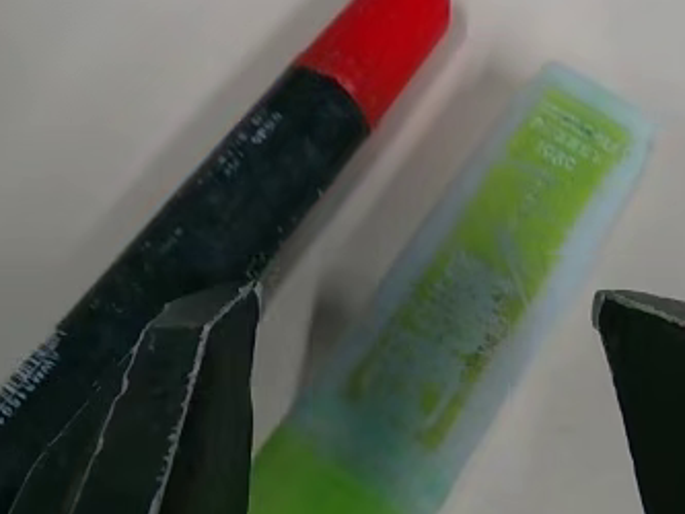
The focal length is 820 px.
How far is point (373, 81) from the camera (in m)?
0.142
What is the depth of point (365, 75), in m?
0.141
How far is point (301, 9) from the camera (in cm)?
15.7
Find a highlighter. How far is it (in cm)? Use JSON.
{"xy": [441, 348], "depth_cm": 12.5}
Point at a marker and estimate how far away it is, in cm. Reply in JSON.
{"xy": [196, 264], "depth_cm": 12.3}
